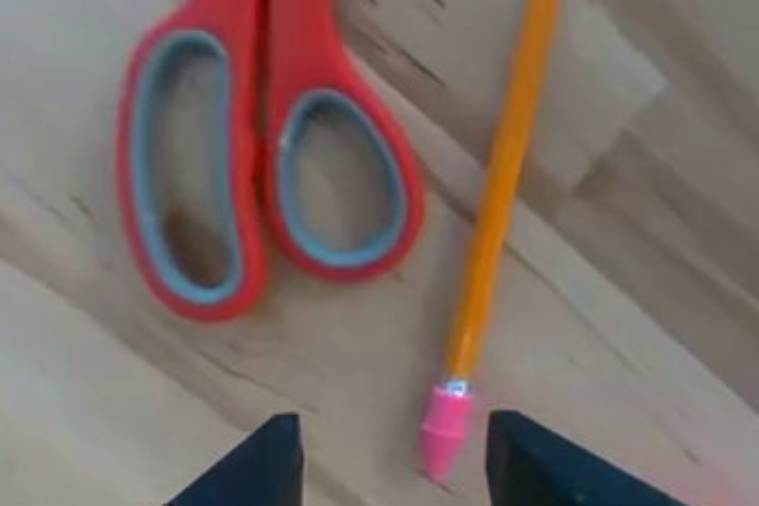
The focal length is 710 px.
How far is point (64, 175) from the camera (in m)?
0.178
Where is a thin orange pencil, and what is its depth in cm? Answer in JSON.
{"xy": [443, 428], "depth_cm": 18.5}
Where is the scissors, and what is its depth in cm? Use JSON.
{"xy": [254, 20], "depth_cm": 16.1}
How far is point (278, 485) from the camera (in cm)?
7.8
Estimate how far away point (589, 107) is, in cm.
16.9
